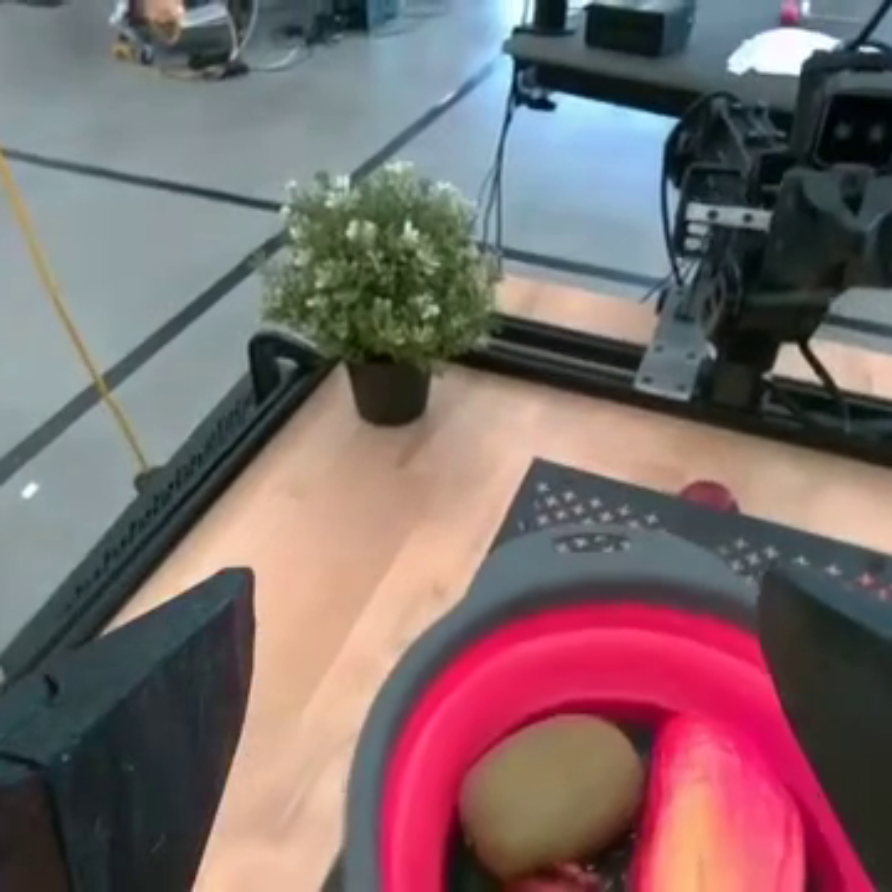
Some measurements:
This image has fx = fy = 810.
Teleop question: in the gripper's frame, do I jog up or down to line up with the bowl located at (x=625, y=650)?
down
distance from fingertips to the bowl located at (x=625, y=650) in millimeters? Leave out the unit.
235
